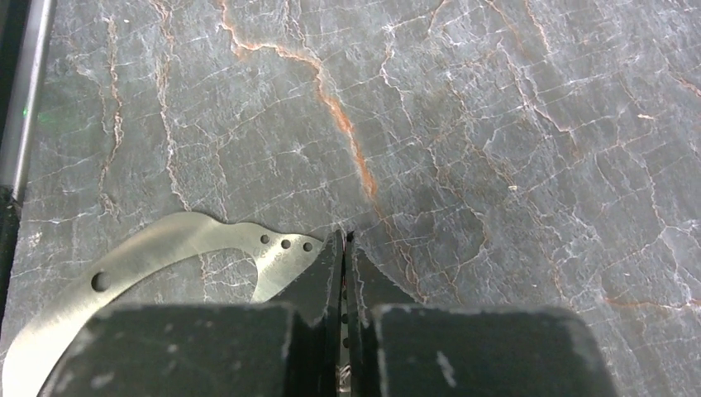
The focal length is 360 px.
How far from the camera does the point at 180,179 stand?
168mm

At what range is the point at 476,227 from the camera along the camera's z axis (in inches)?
6.16

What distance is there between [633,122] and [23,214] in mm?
288

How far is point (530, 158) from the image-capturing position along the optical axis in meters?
0.16

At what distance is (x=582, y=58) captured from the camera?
6.78 inches

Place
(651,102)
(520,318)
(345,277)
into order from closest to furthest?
(520,318), (345,277), (651,102)

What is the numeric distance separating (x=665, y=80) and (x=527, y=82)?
6.4 centimetres

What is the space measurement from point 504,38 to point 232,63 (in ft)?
0.45

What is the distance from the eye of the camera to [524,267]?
152 millimetres

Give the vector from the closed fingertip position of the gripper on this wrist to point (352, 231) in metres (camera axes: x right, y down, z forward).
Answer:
(0.003, -0.002, 0.009)

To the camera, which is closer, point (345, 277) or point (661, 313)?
point (345, 277)

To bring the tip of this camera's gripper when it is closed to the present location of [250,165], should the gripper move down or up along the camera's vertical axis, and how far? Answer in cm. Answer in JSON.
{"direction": "up", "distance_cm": 3.3}

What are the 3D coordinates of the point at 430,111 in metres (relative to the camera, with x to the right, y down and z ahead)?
(0.039, -0.042, 0.169)

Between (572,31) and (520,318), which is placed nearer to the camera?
(520,318)

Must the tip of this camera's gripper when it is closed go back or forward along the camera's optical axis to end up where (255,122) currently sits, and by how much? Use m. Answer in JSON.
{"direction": "forward", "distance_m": 0.023}

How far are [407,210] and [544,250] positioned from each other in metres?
0.06

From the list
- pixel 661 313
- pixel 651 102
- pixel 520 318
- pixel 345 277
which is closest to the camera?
pixel 520 318

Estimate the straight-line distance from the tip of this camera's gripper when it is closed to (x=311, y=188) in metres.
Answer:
0.03

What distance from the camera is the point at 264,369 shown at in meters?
0.03

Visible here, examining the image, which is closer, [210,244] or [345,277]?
[345,277]

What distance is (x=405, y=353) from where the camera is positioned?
0.03 m

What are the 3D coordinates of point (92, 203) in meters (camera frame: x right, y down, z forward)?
(-0.120, 0.002, 0.167)

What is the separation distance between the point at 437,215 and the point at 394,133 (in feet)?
0.14

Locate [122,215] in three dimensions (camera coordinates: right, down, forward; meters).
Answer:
(-0.105, 0.007, 0.165)

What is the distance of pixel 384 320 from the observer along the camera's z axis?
0.03 m

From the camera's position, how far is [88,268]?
160 mm
